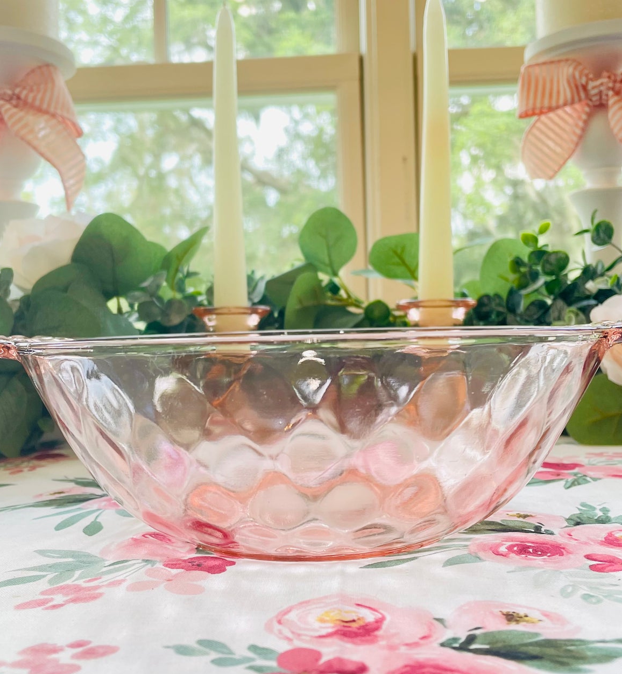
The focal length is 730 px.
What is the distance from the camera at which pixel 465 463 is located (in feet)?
0.80

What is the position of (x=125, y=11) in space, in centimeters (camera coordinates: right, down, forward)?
(-27, -48, 109)

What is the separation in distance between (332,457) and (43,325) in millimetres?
366

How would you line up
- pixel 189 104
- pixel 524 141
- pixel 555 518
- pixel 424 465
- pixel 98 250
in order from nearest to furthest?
pixel 424 465, pixel 555 518, pixel 98 250, pixel 524 141, pixel 189 104

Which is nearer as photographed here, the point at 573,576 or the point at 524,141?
the point at 573,576

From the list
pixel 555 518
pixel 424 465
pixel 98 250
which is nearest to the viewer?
pixel 424 465

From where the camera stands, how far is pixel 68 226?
575 mm

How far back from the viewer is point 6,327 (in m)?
0.54

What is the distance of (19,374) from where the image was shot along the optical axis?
0.53 metres

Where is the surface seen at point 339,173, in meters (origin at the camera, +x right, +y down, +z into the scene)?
(0.04, -0.23, 1.03)

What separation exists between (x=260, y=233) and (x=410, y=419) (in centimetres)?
83

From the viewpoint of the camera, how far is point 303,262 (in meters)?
0.71

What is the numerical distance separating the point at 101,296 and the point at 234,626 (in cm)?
40

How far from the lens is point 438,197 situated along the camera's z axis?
0.44m

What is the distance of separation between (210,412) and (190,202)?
0.83 m

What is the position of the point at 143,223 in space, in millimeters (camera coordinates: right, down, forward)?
(-240, -162, 1051)

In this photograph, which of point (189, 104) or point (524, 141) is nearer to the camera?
point (524, 141)

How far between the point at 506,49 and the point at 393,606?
970 mm

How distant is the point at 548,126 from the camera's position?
744 millimetres

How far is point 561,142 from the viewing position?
0.74 meters

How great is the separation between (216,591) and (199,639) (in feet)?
0.12

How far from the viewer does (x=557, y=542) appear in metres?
0.29

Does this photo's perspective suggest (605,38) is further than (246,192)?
No
